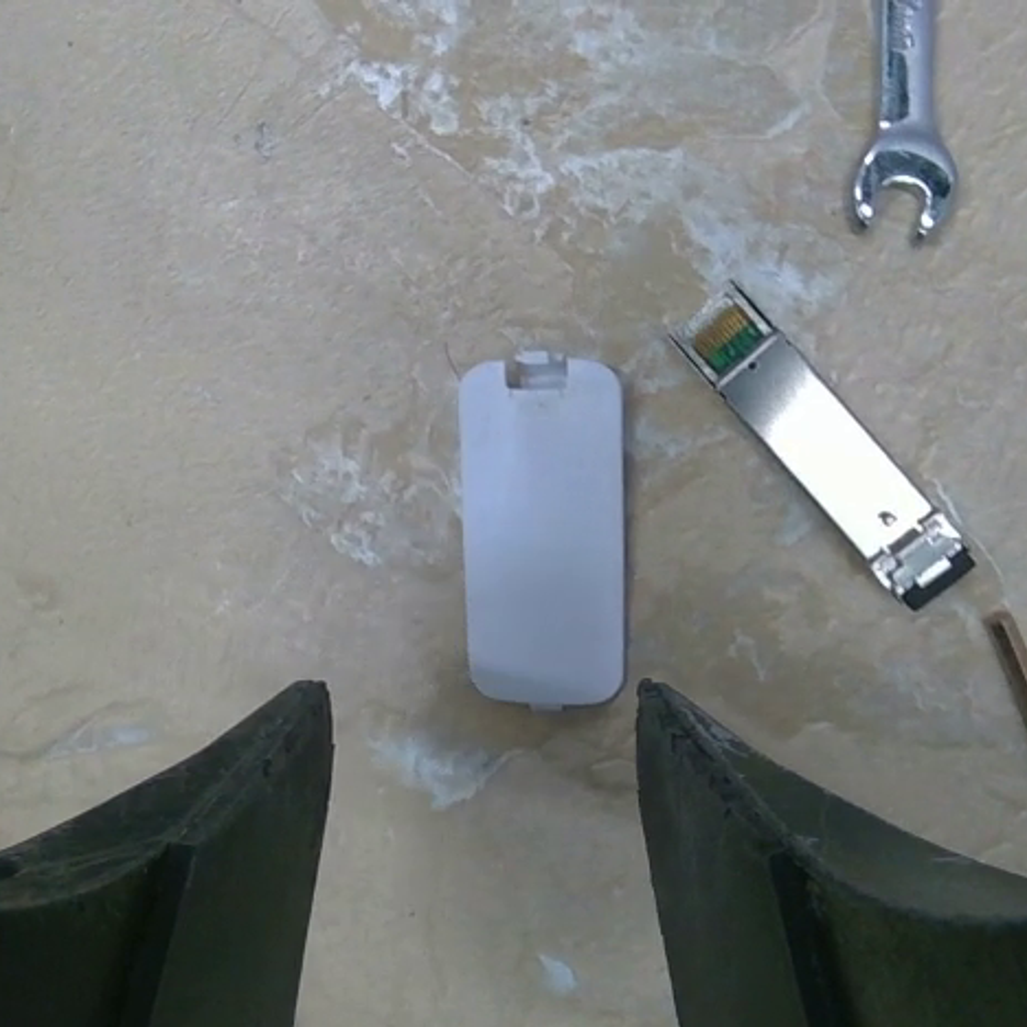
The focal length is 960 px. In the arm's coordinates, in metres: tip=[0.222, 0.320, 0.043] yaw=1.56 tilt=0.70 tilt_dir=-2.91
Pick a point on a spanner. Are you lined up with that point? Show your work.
Spanner: at (898, 132)
Where the gripper would land if it went straight down: (509, 668)
Gap right in the picture ≈ 0.061 m
Gap up in the picture ≈ 0.088 m
Picture right, in the arm's axes = (cos(yaw), sin(yaw)) = (cos(1.56), sin(1.56)) = (0.011, 1.000)
Picture up, in the arm's axes = (-sin(yaw), cos(yaw)) = (-1.000, 0.011)
Move = gap right × picture right + gap up × picture up = 0.061 × (0.011, 1.000) + 0.088 × (-1.000, 0.011) = (-0.087, 0.062) m
Target = tip + move = (0.222, 0.320) + (-0.087, 0.062) = (0.135, 0.382) m
Length of the move = √((-0.087)² + 0.062²) = 0.107 m
Lined up (within 0.02 m)? 0.107 ≥ 0.02, so no
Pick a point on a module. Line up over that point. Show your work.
Module: at (819, 450)
Where the gripper would land if it went straight down: (509, 668)
Gap right in the picture ≈ 0.051 m
Gap up in the picture ≈ 0.040 m
Picture right, in the arm's axes = (cos(yaw), sin(yaw)) = (cos(1.56), sin(1.56)) = (0.011, 1.000)
Picture up, in the arm's axes = (-sin(yaw), cos(yaw)) = (-1.000, 0.011)
Move = gap right × picture right + gap up × picture up = 0.051 × (0.011, 1.000) + 0.040 × (-1.000, 0.011) = (-0.039, 0.051) m
Target = tip + move = (0.222, 0.320) + (-0.039, 0.051) = (0.183, 0.371) m
Length of the move = √((-0.039)² + 0.051²) = 0.064 m
Lined up before moving (within 0.02 m)? 0.064 ≥ 0.02, so no
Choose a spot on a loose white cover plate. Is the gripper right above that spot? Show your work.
Loose white cover plate: at (543, 529)
Where the gripper would land if it went straight down: (509, 668)
Gap right in the picture ≈ 0.007 m
Gap up in the picture ≈ 0.026 m
Picture right, in the arm's axes = (cos(yaw), sin(yaw)) = (cos(1.56), sin(1.56)) = (0.011, 1.000)
Picture up, in the arm's axes = (-sin(yaw), cos(yaw)) = (-1.000, 0.011)
Move = gap right × picture right + gap up × picture up = 0.007 × (0.011, 1.000) + 0.026 × (-1.000, 0.011) = (-0.026, 0.007) m
Target = tip + move = (0.222, 0.320) + (-0.026, 0.007) = (0.196, 0.327) m
Length of the move = √((-0.026)² + 0.007²) = 0.027 m
Lined up (within 0.02 m)? 0.027 ≥ 0.02, so no
